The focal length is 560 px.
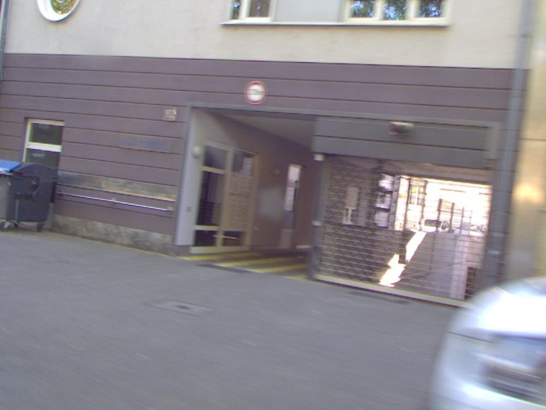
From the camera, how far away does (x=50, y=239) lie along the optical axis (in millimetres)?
12218

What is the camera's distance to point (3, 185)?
483 inches

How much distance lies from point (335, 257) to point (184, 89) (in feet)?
14.7

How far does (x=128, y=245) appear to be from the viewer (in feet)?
39.6

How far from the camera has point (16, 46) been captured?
14.0 metres

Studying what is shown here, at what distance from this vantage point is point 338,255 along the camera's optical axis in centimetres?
1013

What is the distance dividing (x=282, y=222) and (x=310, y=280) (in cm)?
536

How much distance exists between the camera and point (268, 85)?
10.7 m

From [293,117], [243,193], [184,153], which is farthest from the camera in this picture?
[243,193]

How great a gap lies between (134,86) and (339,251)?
5473 mm

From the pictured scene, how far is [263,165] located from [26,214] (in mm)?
5402

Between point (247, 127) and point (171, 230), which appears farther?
point (247, 127)

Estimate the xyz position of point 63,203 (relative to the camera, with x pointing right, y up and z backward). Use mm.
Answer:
(-4599, 36, -13047)

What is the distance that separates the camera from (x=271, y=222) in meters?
15.0

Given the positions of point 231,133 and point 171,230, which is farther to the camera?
point 231,133

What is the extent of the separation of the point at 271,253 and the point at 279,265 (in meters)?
2.25

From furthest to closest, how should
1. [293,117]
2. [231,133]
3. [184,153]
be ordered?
[231,133] → [184,153] → [293,117]

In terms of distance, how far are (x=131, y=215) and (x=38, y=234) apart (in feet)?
7.25

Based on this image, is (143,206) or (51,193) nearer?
(143,206)

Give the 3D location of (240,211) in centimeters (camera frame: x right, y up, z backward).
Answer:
(-76, -15, -1383)

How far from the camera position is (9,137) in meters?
14.0

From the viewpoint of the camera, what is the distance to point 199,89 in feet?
37.6

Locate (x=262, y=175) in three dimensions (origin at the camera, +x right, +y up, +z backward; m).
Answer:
(-0.23, 0.70, -14.28)
